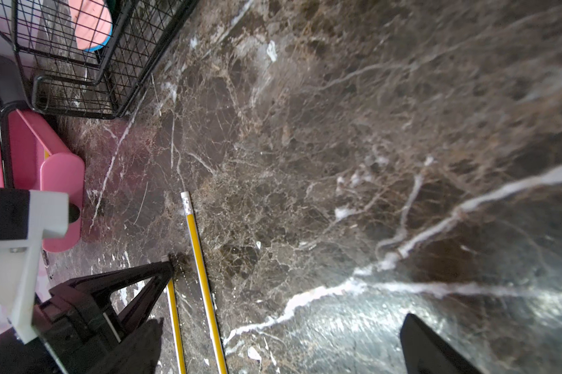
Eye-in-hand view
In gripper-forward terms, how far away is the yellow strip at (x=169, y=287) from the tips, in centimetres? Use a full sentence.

The axial distance from the jaws to the yellow strip at (x=169, y=287) is 12.1 centimeters.

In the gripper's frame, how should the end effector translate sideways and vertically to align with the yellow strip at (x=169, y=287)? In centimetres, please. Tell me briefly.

Move 11.4 centimeters to the left and 10.0 centimeters down.

